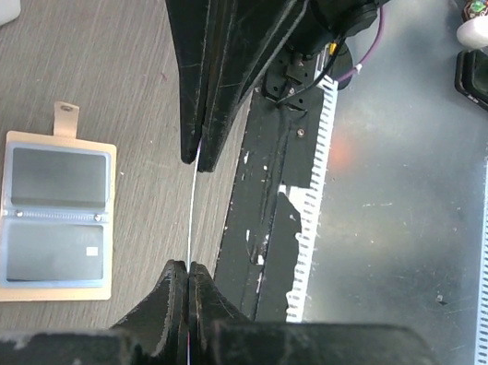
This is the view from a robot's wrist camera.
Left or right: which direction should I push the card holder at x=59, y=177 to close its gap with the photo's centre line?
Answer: right
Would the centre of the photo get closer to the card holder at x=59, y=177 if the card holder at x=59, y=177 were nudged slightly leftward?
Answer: no
